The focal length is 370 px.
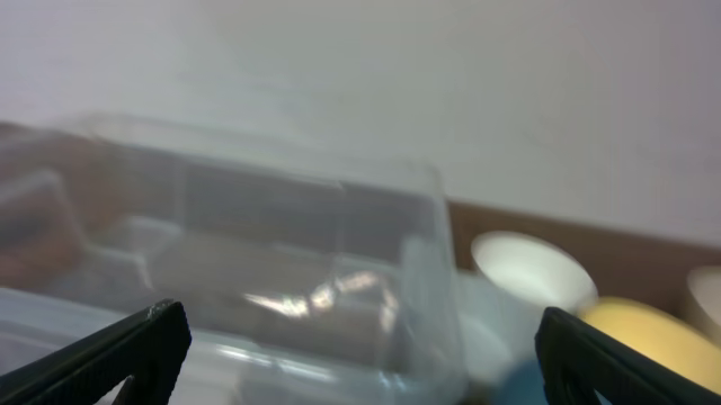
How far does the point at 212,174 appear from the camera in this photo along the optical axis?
0.399 meters

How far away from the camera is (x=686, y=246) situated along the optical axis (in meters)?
0.545

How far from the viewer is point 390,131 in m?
0.563

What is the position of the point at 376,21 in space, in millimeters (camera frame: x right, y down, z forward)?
(27, -249, 505)

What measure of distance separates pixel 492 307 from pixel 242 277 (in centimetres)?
26.0

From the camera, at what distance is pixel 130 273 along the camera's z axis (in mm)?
368

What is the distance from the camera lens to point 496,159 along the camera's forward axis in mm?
549

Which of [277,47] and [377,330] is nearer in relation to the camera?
[377,330]

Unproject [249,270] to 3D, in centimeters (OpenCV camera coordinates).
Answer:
(-11.9, 7.7, 40.3)

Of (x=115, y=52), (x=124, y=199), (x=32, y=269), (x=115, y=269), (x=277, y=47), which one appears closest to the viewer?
(x=32, y=269)

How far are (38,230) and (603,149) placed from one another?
668 mm

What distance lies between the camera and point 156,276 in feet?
1.227

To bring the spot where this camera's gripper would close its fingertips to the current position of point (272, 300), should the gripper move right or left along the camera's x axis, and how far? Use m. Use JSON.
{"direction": "left", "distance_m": 0.085}

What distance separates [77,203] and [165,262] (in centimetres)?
10.1

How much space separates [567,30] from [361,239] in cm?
37.9

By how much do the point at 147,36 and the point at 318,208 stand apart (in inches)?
17.82

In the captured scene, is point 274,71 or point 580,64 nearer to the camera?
point 580,64

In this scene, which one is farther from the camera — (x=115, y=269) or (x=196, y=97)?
(x=196, y=97)

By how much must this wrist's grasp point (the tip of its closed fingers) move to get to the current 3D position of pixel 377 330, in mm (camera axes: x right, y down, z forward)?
(20, 87, 248)

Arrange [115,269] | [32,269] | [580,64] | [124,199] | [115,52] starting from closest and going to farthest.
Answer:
[32,269]
[115,269]
[124,199]
[580,64]
[115,52]

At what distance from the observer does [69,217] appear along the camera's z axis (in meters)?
0.348

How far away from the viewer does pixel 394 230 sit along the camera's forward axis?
38.7 centimetres

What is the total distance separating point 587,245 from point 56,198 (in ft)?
2.108

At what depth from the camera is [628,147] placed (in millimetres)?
506

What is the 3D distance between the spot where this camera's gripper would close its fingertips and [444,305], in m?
0.143

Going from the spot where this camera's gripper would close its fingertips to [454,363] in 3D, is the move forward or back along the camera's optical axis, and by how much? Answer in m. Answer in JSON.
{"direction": "forward", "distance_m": 0.074}

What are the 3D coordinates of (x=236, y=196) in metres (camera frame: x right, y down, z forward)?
(-0.134, -0.005, 0.404)
